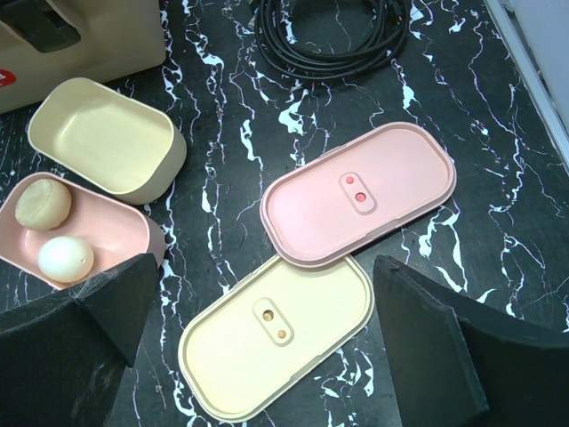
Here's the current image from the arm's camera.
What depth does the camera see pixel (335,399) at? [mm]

328

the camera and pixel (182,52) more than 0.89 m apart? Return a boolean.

false

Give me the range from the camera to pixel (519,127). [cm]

37.3

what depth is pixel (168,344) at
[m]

0.372

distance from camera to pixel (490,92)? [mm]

391

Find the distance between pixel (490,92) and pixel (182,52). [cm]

36.3

